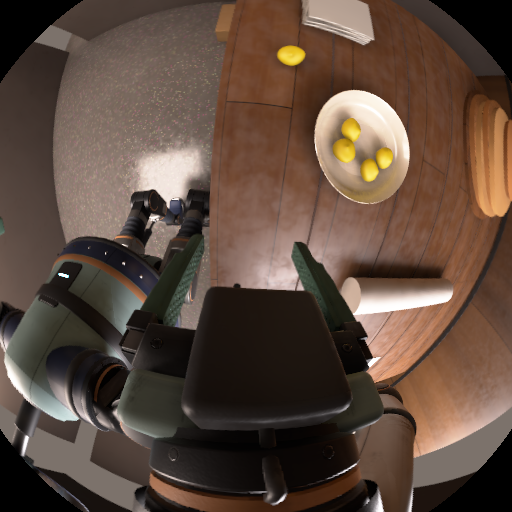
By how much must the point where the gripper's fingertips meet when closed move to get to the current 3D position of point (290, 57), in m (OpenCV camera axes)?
(0.076, -0.394, 0.049)

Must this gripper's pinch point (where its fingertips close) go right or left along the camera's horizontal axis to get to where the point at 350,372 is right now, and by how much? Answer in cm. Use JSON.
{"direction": "right", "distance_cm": 3.8}

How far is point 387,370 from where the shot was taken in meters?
1.02

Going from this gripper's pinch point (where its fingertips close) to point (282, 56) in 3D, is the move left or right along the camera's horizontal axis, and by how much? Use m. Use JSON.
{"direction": "right", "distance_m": 0.061}

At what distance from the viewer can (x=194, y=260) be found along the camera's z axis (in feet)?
0.43

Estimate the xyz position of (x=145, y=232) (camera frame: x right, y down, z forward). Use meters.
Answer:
(-0.515, -0.110, 0.759)

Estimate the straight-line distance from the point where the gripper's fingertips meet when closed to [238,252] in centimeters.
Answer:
30.1

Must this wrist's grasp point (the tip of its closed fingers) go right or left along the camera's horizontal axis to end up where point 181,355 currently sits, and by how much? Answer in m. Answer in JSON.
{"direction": "left", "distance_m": 0.017}

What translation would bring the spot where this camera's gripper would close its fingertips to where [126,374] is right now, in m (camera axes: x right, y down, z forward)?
(-0.175, 0.175, 0.010)

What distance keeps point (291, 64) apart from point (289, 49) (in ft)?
0.12

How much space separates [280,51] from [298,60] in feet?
0.14

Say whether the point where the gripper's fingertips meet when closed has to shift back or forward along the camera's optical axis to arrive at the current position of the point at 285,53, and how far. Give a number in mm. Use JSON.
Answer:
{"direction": "forward", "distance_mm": 43}

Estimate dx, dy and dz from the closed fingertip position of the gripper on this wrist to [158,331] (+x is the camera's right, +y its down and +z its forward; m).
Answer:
(-0.028, 0.036, -0.112)

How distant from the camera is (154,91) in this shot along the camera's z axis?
0.74 meters

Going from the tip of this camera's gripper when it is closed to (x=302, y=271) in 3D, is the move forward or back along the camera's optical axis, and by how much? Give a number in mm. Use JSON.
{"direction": "back", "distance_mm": 29}

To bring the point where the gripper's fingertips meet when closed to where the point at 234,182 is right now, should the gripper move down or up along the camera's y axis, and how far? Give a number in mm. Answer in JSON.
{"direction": "up", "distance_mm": 151}

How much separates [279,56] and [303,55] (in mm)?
50

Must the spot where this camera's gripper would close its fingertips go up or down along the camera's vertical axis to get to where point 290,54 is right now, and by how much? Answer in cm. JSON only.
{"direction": "up", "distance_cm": 39.5}

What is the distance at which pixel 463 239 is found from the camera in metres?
0.47

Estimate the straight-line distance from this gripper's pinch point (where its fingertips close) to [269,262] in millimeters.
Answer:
320
